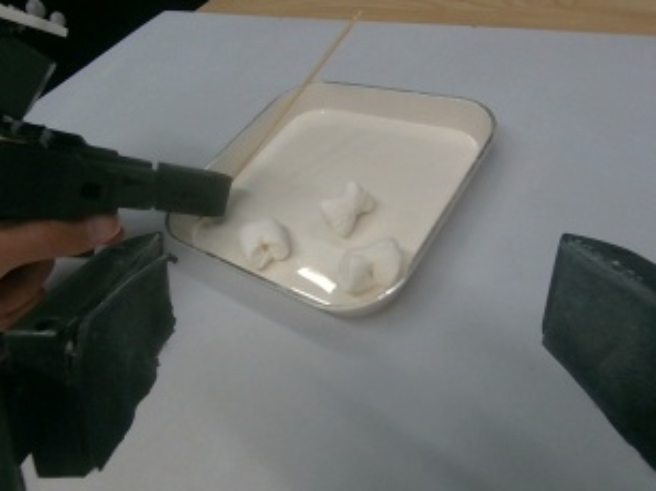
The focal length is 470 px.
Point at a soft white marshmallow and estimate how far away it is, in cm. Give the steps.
Position in the image: (264, 245)
Endpoints: (242, 250), (285, 236)
Apparent size = sqrt((285 - 242)^2 + (250 - 236)^2) = 45 px
Physical size ≈ 2.3 cm
Depth = focal length * physical size / apparent size = 470 * 2.3 / 45 = 24.0 cm
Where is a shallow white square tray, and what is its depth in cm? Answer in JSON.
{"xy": [399, 142], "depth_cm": 27.8}
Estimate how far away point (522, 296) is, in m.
0.192
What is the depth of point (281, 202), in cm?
27.2
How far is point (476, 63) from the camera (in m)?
0.313
